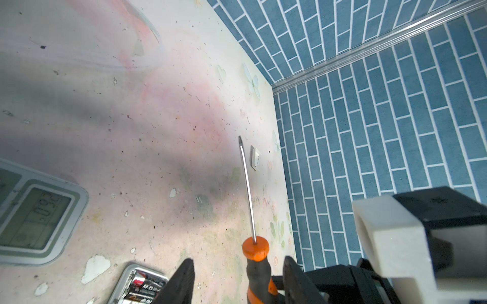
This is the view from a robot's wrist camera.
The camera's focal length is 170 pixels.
Please give the three-axis offset from the jaws to the batteries seen at (143, 285).
[A] 0.093m right / 0.091m up / 0.044m forward
[B] 0.093m left / 0.091m down / 0.044m forward
[C] 0.093m left / 0.091m up / 0.044m forward
[D] 0.093m right / 0.091m down / 0.044m forward
B

